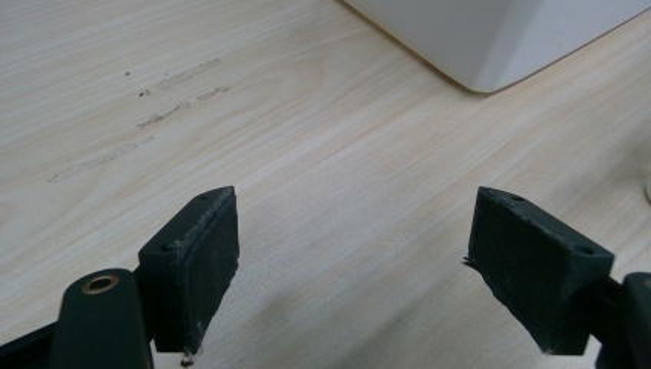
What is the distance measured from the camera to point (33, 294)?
12.5 centimetres

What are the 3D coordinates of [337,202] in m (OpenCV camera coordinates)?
(0.005, 0.008, 0.144)

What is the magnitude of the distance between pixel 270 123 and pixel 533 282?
0.13m

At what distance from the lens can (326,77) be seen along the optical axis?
7.45 inches

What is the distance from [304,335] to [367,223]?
0.162 ft

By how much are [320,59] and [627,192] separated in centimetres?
16.5

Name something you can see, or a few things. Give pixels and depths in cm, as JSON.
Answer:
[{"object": "box", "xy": [493, 37], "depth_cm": 14.4}]

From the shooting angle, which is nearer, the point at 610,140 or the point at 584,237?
the point at 584,237

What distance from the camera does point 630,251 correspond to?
130 millimetres

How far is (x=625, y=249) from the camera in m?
0.13

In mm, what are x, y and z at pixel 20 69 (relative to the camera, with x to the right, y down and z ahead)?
(-184, -69, 200)

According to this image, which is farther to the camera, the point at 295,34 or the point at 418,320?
the point at 295,34

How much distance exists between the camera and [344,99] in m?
0.18

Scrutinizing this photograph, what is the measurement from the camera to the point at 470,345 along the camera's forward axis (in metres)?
0.11

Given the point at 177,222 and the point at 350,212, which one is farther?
the point at 350,212

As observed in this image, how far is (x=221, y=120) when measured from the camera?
17.2cm

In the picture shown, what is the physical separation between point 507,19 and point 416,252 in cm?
10.2

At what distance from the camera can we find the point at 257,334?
0.12 meters
